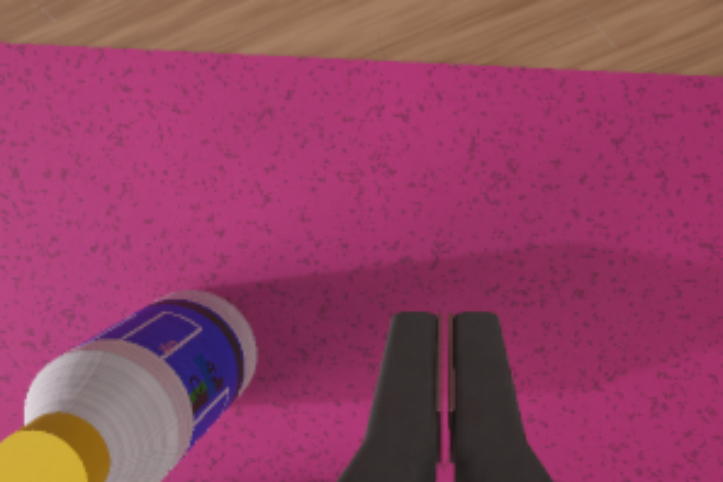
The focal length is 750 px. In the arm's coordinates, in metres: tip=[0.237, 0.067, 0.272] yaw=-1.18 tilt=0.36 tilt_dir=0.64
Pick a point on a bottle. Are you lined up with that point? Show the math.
Bottle: pixel (125, 405)
Spot straight below the gripper: (489, 182)
Offset right in the picture ~ -0.114 m
Offset up in the picture ~ -0.062 m
Picture right, in the arm's axes = (cos(yaw), sin(yaw)) = (cos(-1.18), sin(-1.18)) = (0.381, -0.925)
Picture up, in the arm's axes = (-sin(yaw), cos(yaw)) = (0.925, 0.381)
Move = offset right * picture right + offset up * picture up = -0.114 * (0.381, -0.925) + (-0.062) * (0.925, 0.381) = (-0.101, 0.082) m
New position = tip + move = (0.237, 0.067) + (-0.101, 0.082) = (0.136, 0.149) m
Distance to move = sqrt((-0.101)**2 + 0.082**2) = 0.130 m
Lined up (within 0.02 m)? 0.130 >= 0.02, so no
